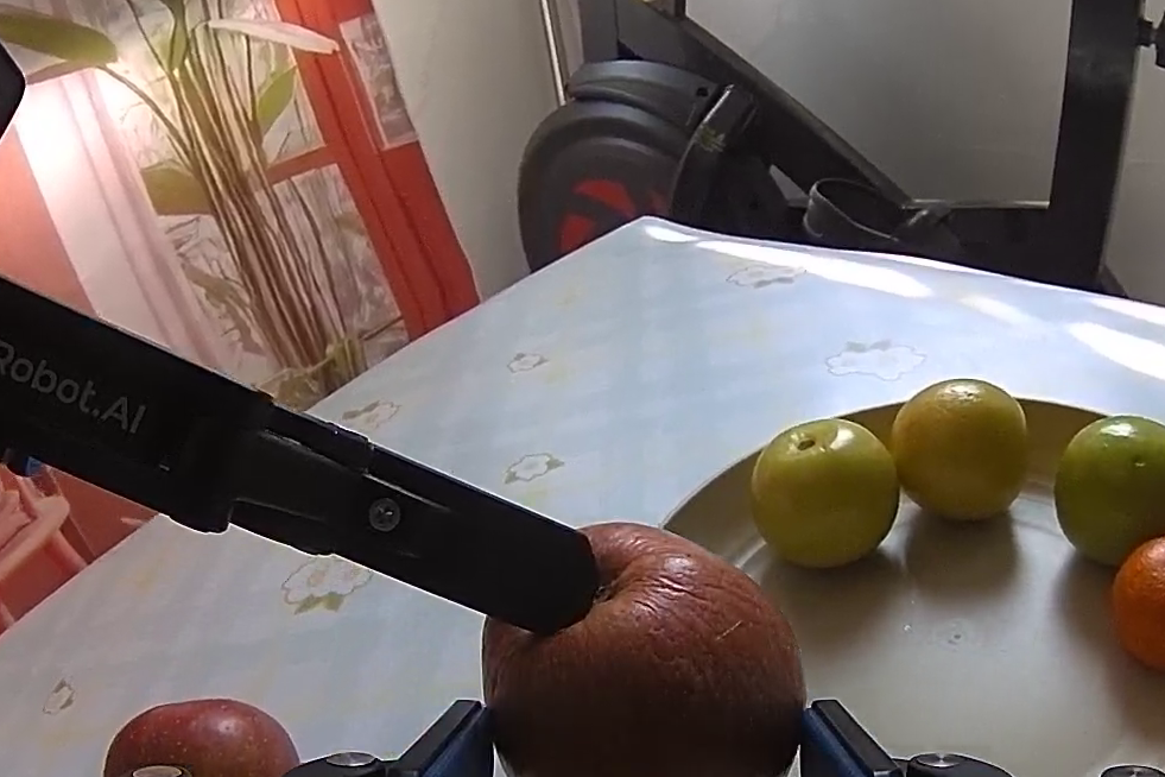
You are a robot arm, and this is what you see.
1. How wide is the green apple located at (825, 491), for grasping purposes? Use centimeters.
Just about 4.8 centimeters.
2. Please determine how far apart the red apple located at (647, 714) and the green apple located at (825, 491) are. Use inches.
The distance is about 6.2 inches.
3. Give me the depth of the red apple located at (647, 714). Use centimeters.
Depth: 12.5 centimeters.
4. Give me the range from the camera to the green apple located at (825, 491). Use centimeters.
It's about 26.8 centimeters away.
